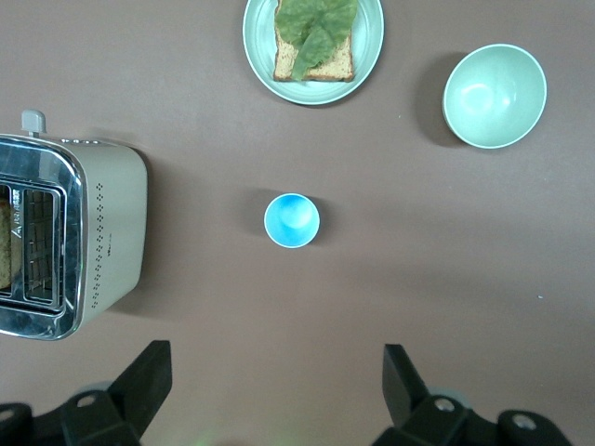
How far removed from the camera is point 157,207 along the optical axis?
592 mm

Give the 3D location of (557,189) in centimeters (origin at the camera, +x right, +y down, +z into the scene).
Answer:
(39.9, -5.9, 55.4)

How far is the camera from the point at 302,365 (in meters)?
0.638

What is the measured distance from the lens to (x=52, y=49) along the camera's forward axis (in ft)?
1.802

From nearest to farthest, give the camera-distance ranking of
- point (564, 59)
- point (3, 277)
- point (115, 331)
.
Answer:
1. point (3, 277)
2. point (564, 59)
3. point (115, 331)

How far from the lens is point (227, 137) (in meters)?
0.564

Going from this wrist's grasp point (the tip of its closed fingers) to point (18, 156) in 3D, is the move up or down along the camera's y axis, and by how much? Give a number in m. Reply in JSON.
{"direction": "up", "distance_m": 0.141}

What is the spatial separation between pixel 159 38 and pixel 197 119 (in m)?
0.129

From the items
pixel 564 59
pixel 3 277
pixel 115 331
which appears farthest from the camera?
pixel 115 331

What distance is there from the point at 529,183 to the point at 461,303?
0.716 ft

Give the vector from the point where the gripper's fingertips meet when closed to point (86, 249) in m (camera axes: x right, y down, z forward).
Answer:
(-0.247, -0.035, 0.267)

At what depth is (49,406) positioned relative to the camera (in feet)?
2.234

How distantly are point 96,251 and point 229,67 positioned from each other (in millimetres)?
324

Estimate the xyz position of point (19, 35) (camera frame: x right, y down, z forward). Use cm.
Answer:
(-42.8, -29.2, 54.7)

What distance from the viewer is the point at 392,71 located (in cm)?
53.2

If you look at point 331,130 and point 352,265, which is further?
point 352,265

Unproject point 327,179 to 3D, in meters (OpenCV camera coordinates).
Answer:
(0.043, -0.075, 0.570)

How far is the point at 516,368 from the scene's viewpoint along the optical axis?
61.9cm

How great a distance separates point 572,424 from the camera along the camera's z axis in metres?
0.634

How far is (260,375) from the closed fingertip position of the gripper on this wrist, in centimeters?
52.8

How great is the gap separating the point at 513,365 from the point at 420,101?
0.475 m

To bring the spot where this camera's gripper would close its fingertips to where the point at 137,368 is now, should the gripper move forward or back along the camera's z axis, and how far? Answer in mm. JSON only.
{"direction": "back", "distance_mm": 38}

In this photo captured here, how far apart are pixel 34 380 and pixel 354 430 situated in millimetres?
605

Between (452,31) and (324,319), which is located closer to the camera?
(452,31)

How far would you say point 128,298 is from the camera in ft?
2.060

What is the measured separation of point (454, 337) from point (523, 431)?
1.892 feet
